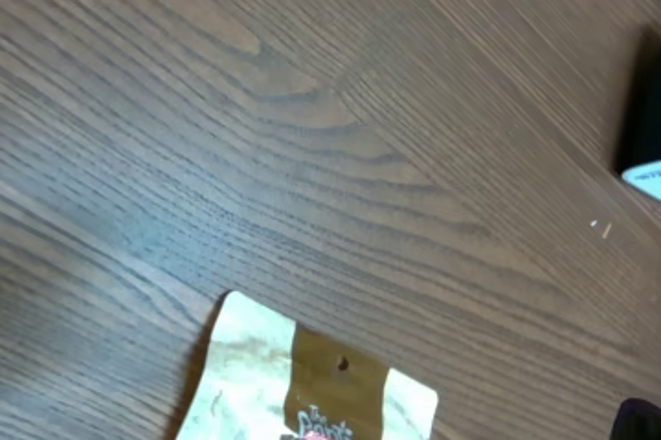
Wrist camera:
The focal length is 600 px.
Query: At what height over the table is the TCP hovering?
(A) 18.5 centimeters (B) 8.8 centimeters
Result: A
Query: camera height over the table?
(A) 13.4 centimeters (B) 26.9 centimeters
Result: B
